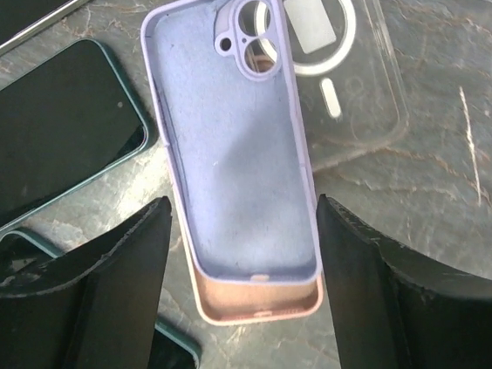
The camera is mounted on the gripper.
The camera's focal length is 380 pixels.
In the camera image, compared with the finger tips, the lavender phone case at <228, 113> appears higher.
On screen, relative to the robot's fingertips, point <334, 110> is higher.
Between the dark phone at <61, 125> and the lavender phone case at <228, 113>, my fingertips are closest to the lavender phone case.
